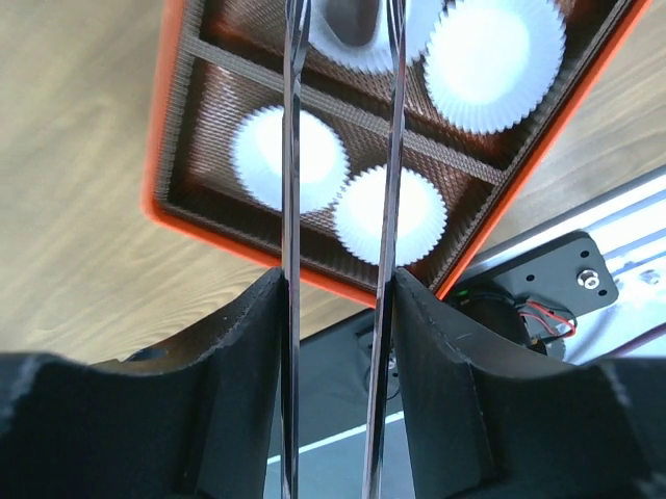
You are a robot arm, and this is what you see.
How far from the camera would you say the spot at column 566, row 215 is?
Estimated at 0.290 metres.

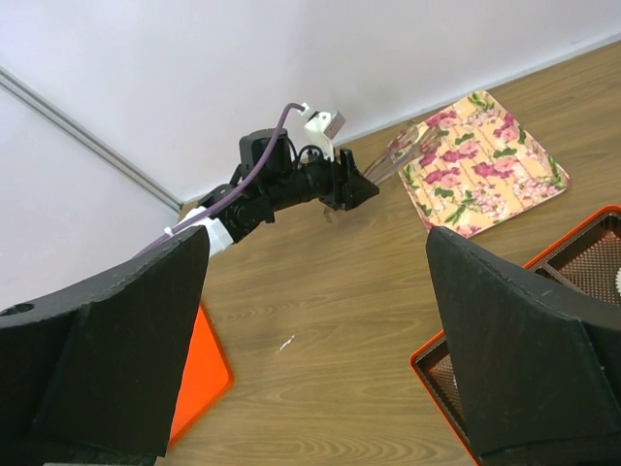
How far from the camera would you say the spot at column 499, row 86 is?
Estimated at 0.725 metres.

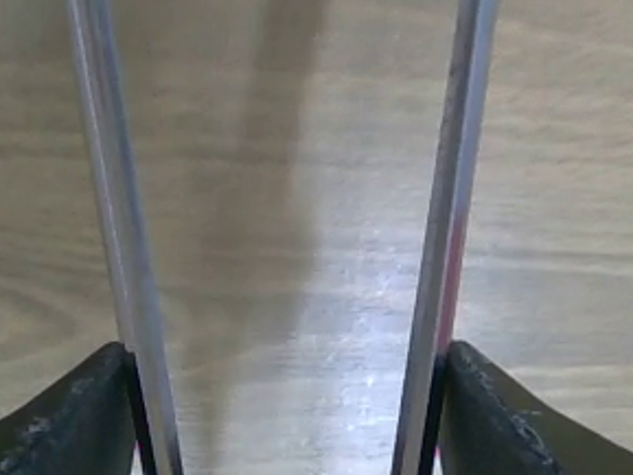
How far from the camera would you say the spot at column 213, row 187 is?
Estimated at 0.188 metres.

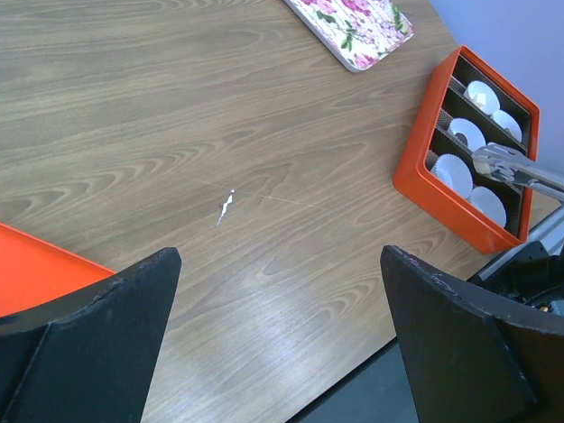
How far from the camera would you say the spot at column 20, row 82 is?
Estimated at 0.356 metres.

